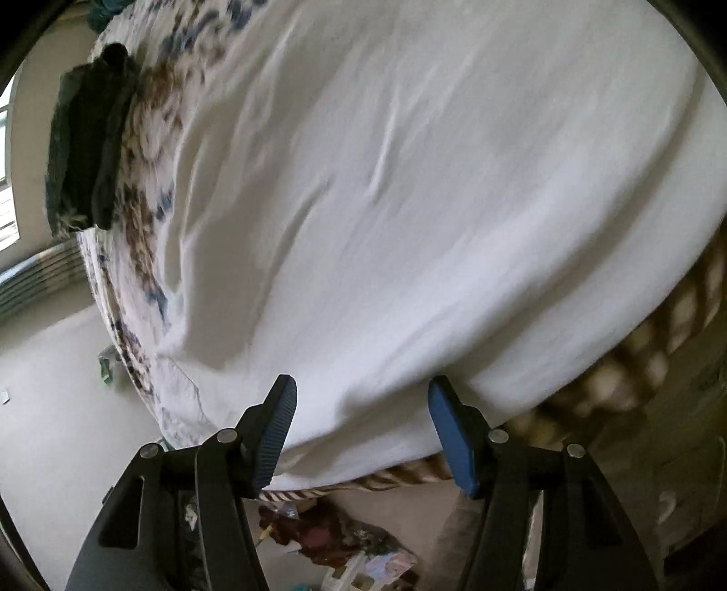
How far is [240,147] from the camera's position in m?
0.14

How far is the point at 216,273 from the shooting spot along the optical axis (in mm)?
190

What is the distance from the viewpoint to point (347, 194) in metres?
0.13

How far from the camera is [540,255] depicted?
0.286ft

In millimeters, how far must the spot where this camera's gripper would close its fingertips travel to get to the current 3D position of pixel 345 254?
65

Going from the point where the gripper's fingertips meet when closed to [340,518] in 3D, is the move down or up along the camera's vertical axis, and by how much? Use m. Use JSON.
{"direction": "down", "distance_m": 1.358}

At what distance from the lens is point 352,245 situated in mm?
135

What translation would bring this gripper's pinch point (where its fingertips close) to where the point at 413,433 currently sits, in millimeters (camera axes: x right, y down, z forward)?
(27, 34, 17)

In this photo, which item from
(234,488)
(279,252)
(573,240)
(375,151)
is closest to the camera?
(234,488)

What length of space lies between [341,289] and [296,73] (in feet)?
0.41

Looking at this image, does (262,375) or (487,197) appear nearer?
(487,197)

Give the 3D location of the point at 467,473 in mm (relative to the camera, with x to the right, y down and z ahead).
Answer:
(32, 51, 71)

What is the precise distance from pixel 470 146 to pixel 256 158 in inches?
4.73

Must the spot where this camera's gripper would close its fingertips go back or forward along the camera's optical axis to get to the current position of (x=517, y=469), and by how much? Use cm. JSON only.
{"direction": "back", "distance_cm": 6.8}

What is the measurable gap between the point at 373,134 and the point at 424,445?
0.16 m

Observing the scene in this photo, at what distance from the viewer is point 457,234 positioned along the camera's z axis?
11.1 cm

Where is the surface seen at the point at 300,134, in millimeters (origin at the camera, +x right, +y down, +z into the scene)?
(-34, -93, 126)

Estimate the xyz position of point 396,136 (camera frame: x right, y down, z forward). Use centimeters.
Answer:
(1.4, -7.5, 10.5)

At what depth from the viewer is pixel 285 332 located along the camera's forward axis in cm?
17.9

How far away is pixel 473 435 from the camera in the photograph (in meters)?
0.08

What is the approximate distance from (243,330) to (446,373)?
15.4cm

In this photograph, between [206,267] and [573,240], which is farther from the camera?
[206,267]

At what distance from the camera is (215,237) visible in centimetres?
17.7

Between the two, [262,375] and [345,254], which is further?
[262,375]

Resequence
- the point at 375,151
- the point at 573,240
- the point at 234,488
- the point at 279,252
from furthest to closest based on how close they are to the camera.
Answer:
the point at 279,252, the point at 375,151, the point at 573,240, the point at 234,488

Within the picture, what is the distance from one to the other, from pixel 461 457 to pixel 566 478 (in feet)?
0.12

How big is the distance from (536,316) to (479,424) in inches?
2.02
